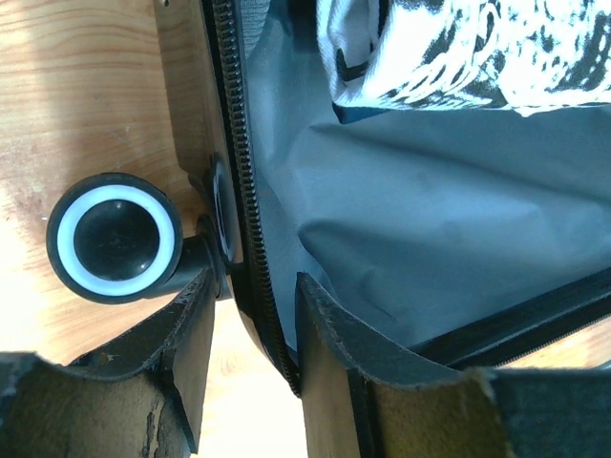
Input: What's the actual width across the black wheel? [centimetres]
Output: about 5.2 centimeters
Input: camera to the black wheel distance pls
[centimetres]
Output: about 16.6 centimeters
